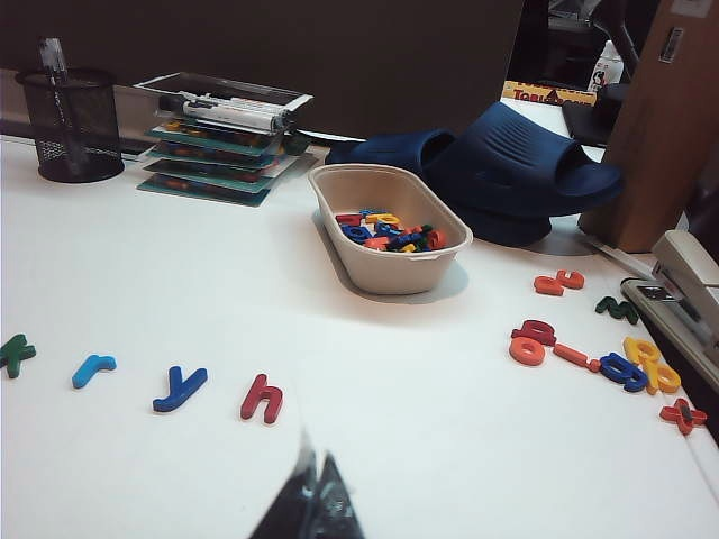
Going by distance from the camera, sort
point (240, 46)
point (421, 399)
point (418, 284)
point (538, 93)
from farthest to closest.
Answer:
point (538, 93) → point (240, 46) → point (418, 284) → point (421, 399)

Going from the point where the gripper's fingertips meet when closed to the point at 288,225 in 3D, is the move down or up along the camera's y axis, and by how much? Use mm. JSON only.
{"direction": "up", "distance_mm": 79}

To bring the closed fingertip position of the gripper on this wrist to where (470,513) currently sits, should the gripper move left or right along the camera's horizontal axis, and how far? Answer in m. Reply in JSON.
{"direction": "right", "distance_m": 0.060}

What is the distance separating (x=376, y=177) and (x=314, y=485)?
1.530 feet

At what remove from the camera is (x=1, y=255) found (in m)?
0.403

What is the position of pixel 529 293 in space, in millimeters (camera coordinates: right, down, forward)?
(141, 22, 442)

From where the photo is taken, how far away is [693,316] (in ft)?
1.339

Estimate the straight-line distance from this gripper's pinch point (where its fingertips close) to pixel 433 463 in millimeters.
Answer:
200

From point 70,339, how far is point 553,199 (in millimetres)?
407

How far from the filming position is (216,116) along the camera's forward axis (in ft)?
1.857

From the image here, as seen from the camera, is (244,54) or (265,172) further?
(244,54)

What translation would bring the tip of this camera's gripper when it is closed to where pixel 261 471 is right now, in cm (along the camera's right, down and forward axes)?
(-4.4, 6.6, 16.6)

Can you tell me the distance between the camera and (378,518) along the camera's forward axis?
246 millimetres

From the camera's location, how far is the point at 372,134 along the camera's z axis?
0.698 meters

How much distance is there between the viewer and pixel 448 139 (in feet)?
1.914

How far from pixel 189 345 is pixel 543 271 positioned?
32.0cm

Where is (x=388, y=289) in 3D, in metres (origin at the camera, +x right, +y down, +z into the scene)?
(0.018, 0.017, 0.404)

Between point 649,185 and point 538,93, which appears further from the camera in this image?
point 538,93

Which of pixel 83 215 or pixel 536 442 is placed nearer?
pixel 536 442

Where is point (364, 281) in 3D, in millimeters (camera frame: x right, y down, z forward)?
(-1, 11, 403)

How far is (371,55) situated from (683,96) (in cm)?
35.4

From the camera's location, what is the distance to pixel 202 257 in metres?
0.433

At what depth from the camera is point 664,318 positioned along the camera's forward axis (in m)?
0.408

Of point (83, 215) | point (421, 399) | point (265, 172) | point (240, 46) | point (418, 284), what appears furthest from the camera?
point (240, 46)

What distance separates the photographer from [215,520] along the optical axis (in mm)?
236

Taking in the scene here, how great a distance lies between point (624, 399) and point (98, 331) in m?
0.350

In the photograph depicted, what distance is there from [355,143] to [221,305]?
12.90 inches
